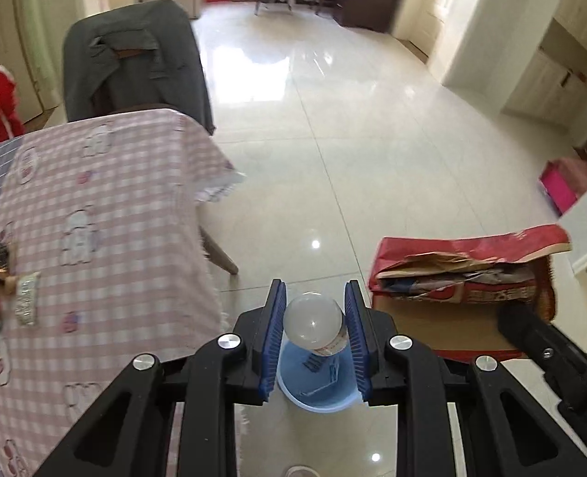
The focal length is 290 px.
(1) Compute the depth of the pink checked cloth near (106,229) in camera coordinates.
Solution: The camera sees the pink checked cloth near (106,229) at a depth of 278 mm.
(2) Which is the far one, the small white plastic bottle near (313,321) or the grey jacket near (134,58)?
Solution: Ranking the small white plastic bottle near (313,321) and the grey jacket near (134,58) by depth, the farther comes out as the grey jacket.
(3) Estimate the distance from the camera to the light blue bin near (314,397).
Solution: In this image, the depth of the light blue bin near (314,397) is roughly 779 mm.
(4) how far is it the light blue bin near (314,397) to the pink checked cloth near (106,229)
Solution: From the light blue bin near (314,397) to the pink checked cloth near (106,229) it is 757 mm.
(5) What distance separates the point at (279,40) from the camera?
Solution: Measured from the camera, the point at (279,40) is 2224 mm away.
